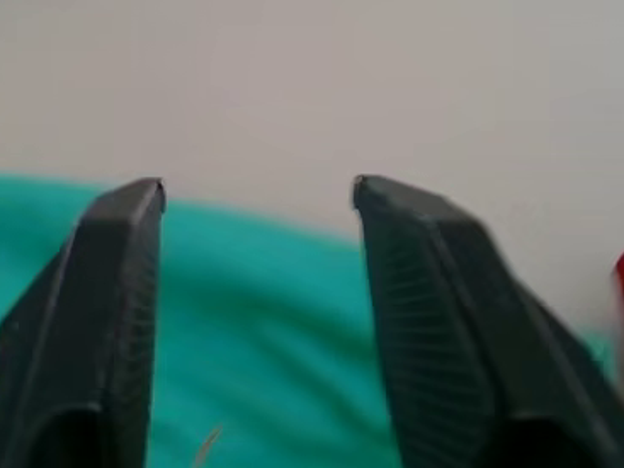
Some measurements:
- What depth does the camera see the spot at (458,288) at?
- Around 70 mm
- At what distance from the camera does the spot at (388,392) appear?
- Around 89 mm
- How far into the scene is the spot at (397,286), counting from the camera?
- Around 84 mm
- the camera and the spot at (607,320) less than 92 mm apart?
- No
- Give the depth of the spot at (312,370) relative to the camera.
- Around 172 mm
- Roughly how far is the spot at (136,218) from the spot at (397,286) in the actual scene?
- Around 32 mm
